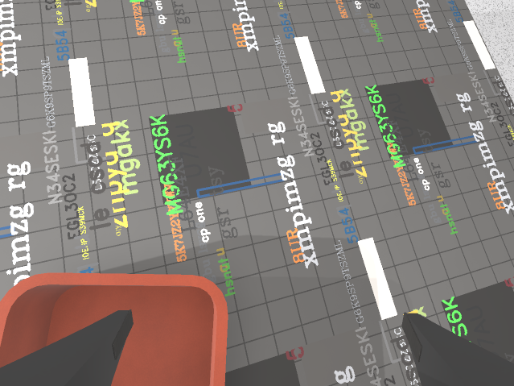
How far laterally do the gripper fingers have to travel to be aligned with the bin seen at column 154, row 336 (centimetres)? left: 9.3 centimetres
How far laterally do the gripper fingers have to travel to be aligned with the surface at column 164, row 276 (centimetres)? left: 7.0 centimetres
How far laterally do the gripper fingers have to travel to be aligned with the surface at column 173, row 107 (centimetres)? left: 9.7 centimetres
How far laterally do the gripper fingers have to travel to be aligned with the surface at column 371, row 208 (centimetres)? right: 10.2 centimetres
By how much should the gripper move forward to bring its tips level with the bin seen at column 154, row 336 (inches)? 4.6 inches
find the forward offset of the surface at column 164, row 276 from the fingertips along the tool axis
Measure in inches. 3.6 inches
